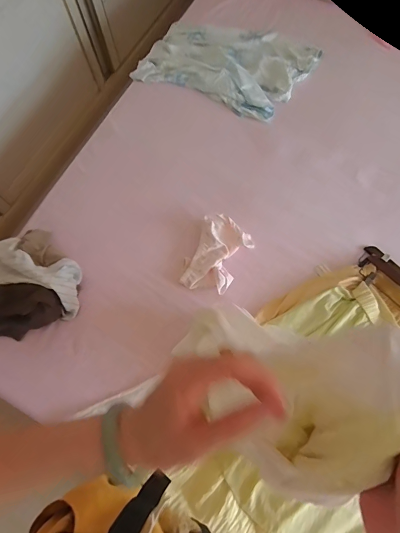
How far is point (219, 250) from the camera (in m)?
0.901
